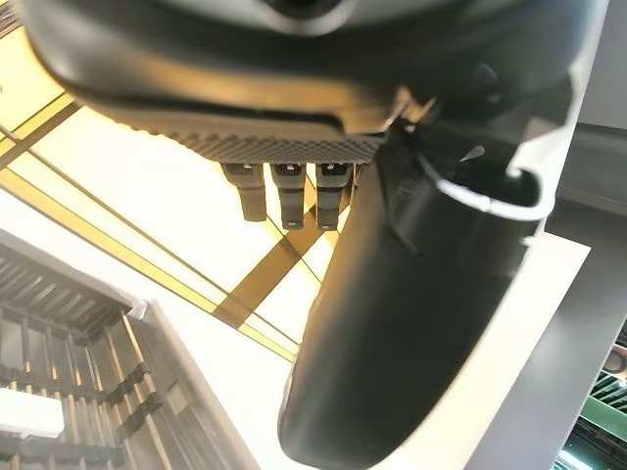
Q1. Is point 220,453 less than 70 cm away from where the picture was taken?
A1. yep

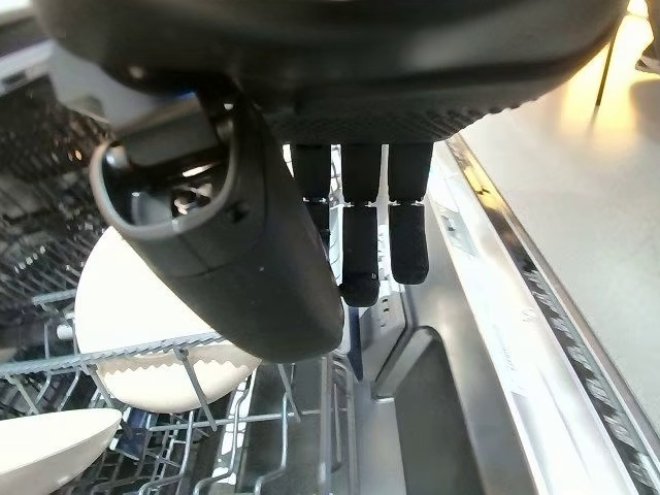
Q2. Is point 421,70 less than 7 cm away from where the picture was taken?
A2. yep

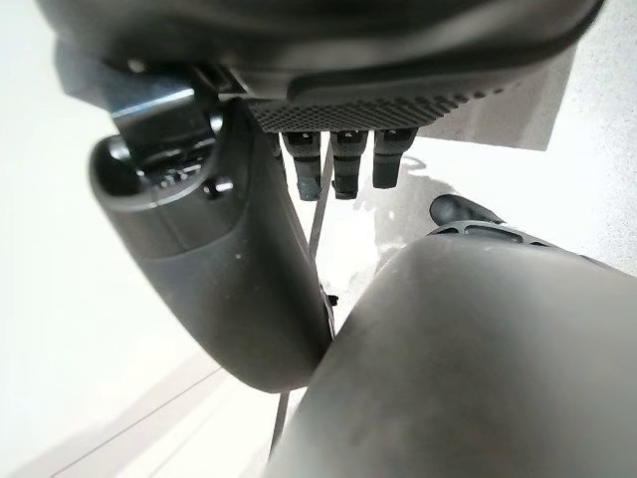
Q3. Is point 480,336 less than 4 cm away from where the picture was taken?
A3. nope

